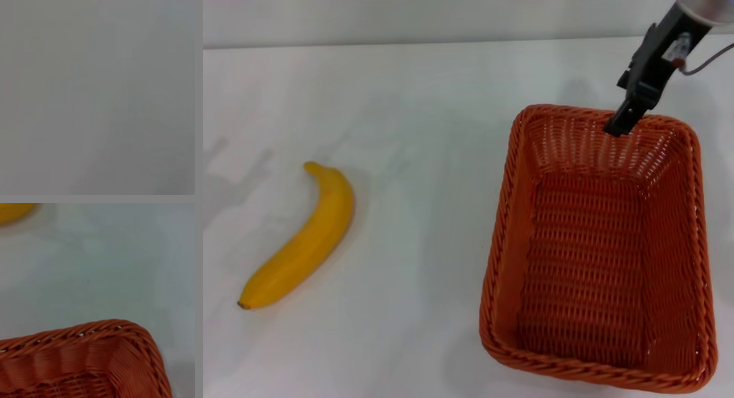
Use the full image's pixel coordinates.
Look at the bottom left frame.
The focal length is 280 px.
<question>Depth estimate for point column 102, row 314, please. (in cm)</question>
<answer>37</answer>
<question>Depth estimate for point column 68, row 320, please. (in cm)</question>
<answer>36</answer>
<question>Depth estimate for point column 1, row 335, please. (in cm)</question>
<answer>34</answer>
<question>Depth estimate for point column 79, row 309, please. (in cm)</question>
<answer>37</answer>
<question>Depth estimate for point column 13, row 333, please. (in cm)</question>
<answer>35</answer>
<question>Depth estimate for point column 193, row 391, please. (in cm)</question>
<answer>34</answer>
